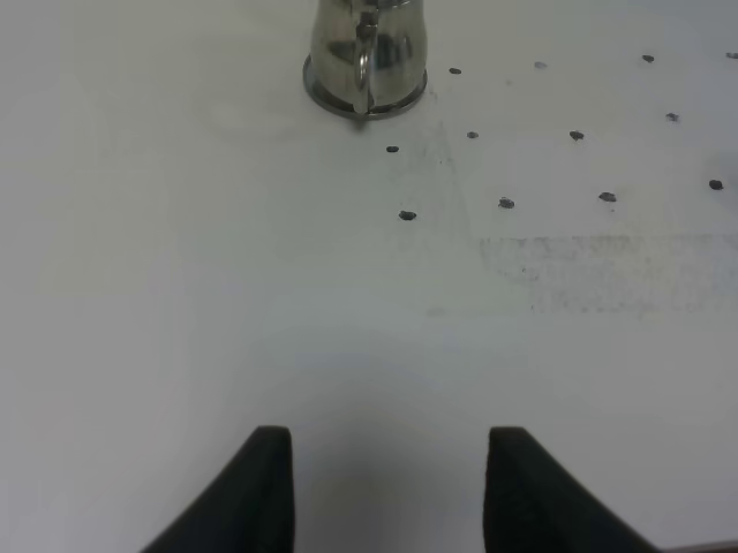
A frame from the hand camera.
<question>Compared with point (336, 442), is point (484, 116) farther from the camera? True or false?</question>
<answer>True.</answer>
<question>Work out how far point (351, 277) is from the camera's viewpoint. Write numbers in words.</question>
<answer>Seventeen inches.</answer>
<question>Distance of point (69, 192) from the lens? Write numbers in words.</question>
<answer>Nineteen inches.</answer>
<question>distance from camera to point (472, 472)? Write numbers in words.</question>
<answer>Fourteen inches.</answer>
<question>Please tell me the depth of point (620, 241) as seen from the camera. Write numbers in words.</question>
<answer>Eighteen inches.</answer>
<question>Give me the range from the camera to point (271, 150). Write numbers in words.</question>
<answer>Twenty inches.</answer>
